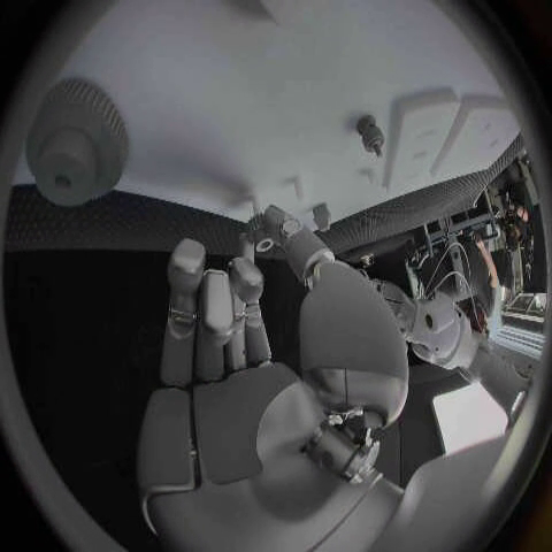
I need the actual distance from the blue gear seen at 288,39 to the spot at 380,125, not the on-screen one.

not in the image

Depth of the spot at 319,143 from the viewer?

8.8 centimeters

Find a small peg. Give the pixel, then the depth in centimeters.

372,133, 6.7 centimeters

